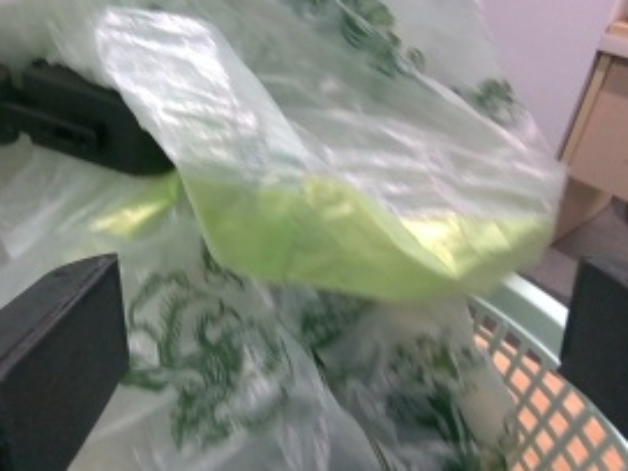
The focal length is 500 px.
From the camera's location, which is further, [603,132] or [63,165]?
[603,132]

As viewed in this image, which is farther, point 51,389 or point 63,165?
point 63,165

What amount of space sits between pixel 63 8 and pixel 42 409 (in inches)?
4.26

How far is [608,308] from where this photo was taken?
0.083m

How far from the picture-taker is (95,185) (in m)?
0.138

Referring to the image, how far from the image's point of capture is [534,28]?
1.381m

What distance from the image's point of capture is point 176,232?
135 millimetres

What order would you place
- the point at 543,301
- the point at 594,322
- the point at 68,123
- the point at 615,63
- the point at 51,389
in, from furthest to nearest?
the point at 615,63, the point at 543,301, the point at 68,123, the point at 594,322, the point at 51,389

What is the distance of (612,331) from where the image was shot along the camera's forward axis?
0.082 metres

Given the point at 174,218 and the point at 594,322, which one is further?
the point at 174,218

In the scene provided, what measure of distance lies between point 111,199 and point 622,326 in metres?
0.121

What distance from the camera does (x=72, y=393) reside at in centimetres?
7.2

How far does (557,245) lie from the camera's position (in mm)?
1740

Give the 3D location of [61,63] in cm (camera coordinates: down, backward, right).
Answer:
(-4.3, -12.4, -6.4)

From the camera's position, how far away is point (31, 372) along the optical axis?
6.2cm

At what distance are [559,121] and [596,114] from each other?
3.63 inches

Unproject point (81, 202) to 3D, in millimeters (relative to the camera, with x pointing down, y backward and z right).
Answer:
(-9, -137, -64)

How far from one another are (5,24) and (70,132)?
0.034m

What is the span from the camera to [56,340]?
0.067 m

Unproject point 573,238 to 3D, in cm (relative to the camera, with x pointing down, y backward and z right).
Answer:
(1.3, -177.7, 91.0)

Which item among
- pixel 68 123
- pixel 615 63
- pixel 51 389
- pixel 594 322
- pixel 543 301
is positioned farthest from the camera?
pixel 615 63

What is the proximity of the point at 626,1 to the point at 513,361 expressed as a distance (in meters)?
1.383

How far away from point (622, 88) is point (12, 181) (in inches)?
59.03
